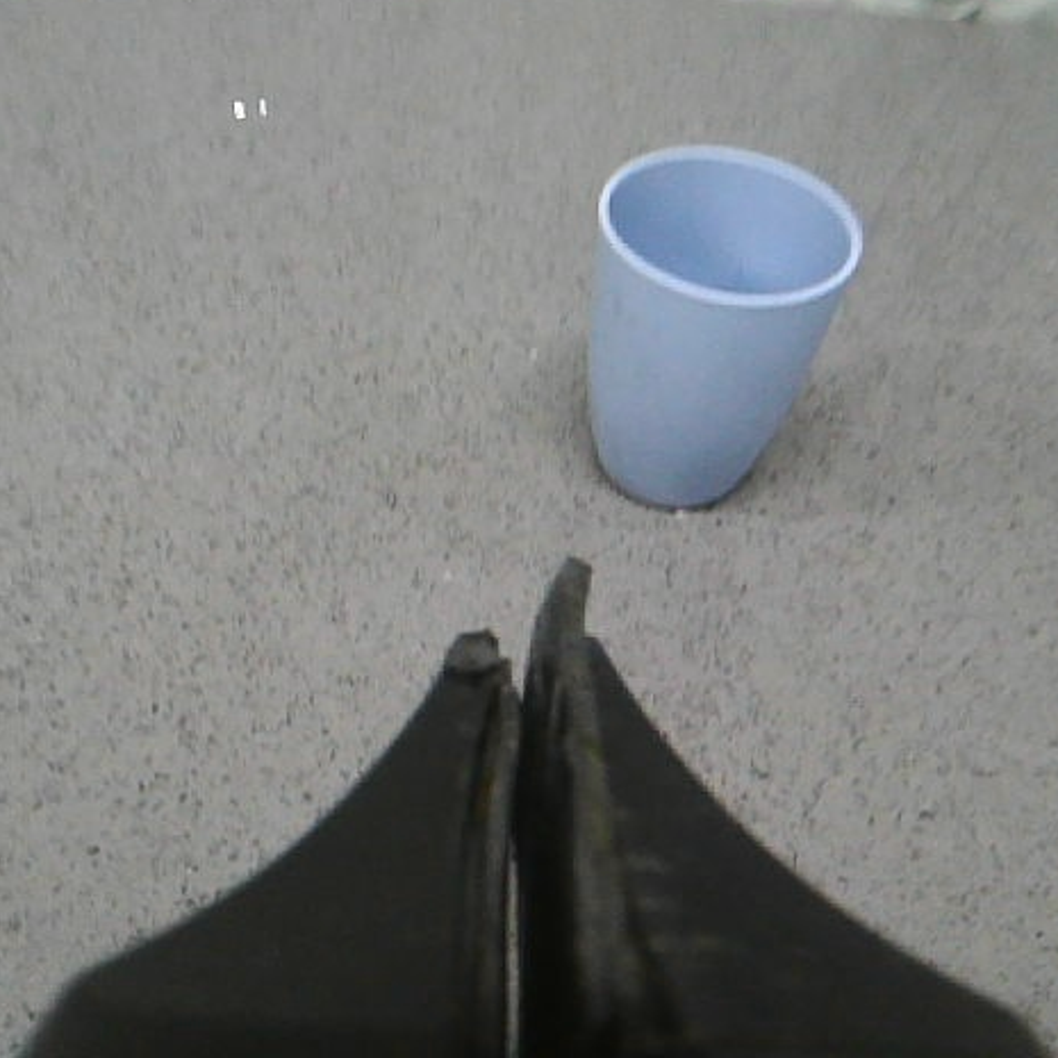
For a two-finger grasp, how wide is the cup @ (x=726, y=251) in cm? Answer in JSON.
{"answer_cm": 6.9}
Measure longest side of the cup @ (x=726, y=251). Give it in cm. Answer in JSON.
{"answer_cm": 11.7}
